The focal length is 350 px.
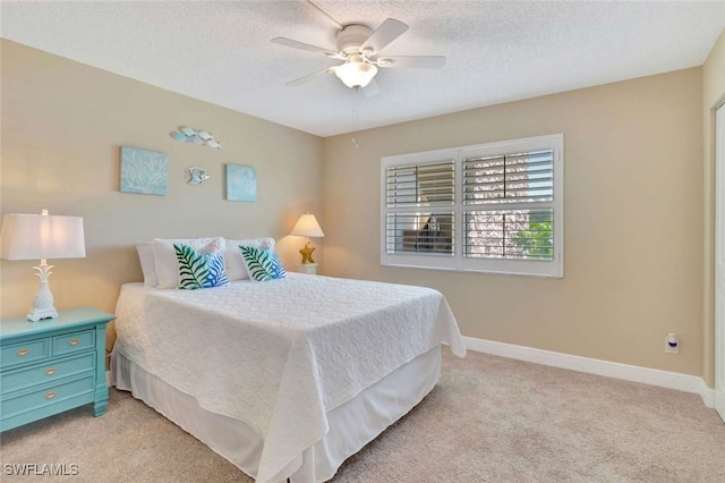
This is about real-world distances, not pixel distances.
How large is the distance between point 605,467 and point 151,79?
4.14 metres

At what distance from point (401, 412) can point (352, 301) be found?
779mm

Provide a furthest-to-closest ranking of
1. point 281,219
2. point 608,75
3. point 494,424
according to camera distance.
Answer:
point 281,219 > point 608,75 > point 494,424

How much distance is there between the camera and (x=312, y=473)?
5.27 ft

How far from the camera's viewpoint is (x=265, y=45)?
7.98ft

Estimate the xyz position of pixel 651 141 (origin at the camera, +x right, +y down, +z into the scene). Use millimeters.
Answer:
(2327, -806, 2854)

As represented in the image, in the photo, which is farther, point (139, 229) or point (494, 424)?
point (139, 229)

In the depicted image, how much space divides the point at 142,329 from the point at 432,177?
10.1 ft

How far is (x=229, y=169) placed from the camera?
3.71 meters

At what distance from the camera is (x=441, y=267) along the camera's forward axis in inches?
154

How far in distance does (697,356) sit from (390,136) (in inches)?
137

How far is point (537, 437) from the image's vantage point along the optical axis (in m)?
2.14

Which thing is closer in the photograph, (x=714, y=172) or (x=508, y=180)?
(x=714, y=172)

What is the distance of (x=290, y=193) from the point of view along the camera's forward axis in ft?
14.6

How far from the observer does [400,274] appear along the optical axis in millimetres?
4227

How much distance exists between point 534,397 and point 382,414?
1292 millimetres

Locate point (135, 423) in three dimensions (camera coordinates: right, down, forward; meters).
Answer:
(-1.46, 1.17, 2.28)

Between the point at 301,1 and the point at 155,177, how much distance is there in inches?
80.6

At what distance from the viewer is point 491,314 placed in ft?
11.9

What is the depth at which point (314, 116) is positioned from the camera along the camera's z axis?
3943 millimetres

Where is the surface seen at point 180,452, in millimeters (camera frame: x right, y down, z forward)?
(-1012, 1175, 1975)

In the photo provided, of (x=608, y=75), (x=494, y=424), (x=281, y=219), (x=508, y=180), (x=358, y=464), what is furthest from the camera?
(x=281, y=219)
